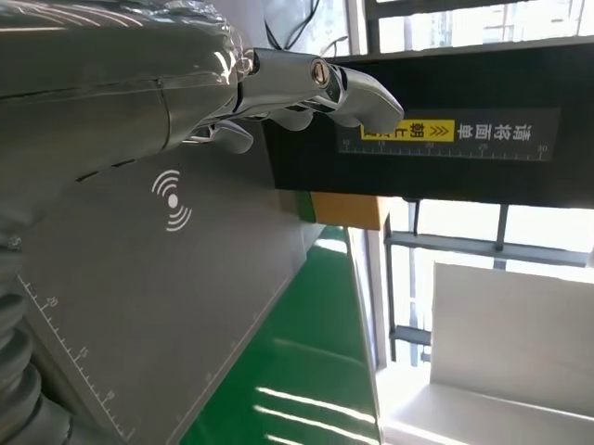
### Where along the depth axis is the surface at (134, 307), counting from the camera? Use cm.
around 31.3cm

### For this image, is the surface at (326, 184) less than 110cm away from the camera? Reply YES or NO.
YES

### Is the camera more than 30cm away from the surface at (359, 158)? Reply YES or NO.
YES

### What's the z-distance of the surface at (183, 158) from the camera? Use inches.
around 14.0in

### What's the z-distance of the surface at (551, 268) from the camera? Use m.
around 2.650m

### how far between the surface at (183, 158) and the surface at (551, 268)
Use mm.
around 2944mm

